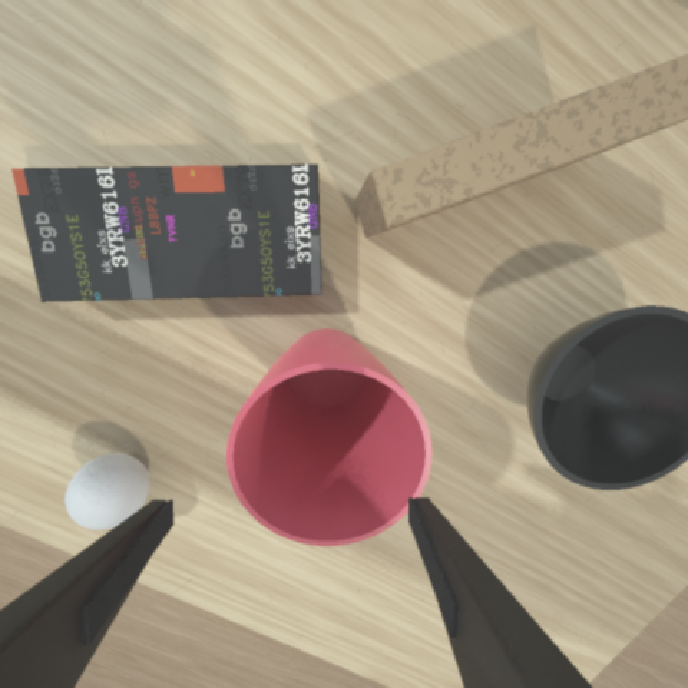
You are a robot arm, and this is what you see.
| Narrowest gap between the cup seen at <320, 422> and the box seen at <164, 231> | 2.0 cm |
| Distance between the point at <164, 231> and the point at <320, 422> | 13.1 cm |
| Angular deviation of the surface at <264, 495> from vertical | 2 degrees |
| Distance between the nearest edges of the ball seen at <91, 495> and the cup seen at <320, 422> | 9.9 cm |
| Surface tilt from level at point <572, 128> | 0 degrees |
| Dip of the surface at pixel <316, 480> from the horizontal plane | 85 degrees |
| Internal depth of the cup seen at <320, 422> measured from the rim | 10.1 cm |
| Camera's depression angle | 76 degrees |
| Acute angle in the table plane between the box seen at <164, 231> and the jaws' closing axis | 2 degrees |
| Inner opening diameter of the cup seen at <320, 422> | 6.6 cm |
